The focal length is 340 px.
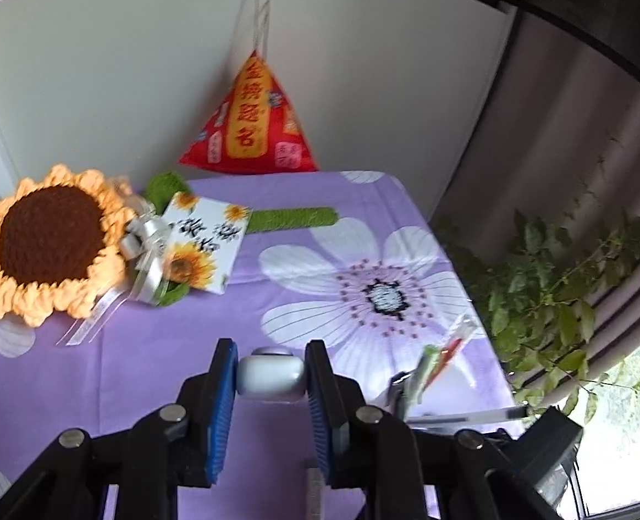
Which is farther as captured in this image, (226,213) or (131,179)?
(131,179)

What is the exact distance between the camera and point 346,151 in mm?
705

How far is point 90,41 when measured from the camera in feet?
1.141

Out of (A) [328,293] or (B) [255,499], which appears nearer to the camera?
(B) [255,499]

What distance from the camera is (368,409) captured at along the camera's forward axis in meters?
0.083

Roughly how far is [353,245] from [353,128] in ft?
1.224

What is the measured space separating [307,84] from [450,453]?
608 millimetres

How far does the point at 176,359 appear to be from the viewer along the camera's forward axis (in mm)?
266

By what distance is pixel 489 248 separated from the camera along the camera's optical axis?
82.8 cm

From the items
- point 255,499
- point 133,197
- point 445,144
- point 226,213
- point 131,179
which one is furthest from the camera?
point 445,144

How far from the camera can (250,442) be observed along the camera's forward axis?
9.24 inches

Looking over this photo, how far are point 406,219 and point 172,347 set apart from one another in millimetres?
322

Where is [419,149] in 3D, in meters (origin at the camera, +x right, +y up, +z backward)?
(0.244, 0.262, -0.757)

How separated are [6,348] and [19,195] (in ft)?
0.592

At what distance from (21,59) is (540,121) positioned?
101.6cm

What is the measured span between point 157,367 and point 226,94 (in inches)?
16.39

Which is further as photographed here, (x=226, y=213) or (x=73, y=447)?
(x=226, y=213)

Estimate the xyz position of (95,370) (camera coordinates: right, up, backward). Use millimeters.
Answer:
(-195, -99, -238)

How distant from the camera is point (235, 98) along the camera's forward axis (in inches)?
17.73

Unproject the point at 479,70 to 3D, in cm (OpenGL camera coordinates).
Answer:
(37.1, 42.0, -61.0)

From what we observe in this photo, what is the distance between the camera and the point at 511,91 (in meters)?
0.653

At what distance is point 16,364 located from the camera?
0.214m

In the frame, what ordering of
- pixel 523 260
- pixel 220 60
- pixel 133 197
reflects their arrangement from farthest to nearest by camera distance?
pixel 523 260 → pixel 220 60 → pixel 133 197
